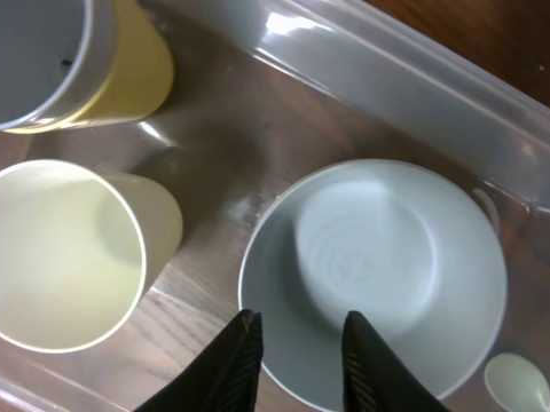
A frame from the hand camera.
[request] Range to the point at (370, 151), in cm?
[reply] ~22.0cm
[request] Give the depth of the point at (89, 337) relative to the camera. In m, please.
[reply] ~0.161m
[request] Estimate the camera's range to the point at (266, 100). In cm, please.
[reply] ~22.1cm
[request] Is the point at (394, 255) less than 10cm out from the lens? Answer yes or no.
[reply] No
